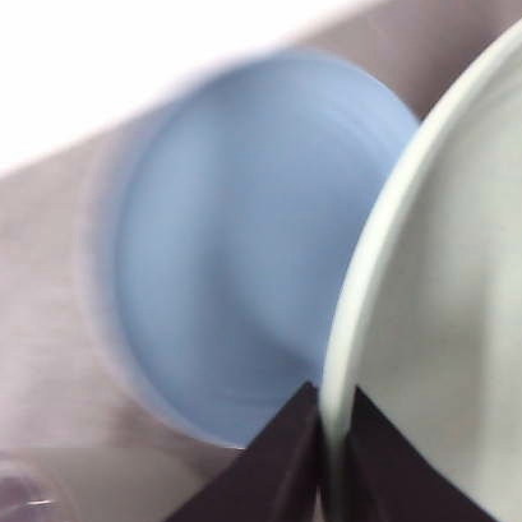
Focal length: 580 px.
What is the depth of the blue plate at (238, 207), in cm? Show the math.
Actual size ≈ 18.6 cm
Edges: (163, 418), (304, 51)
Size in pixels = √((304 − 163)² + (418 − 51)²) = 393 px
Distance from the camera = focal length × actual size ÷ size in pixels = 580 × 18.6 ÷ 393 = 27.5 cm
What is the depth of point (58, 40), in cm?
54.5
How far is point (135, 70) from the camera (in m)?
0.578
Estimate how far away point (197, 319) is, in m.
0.288
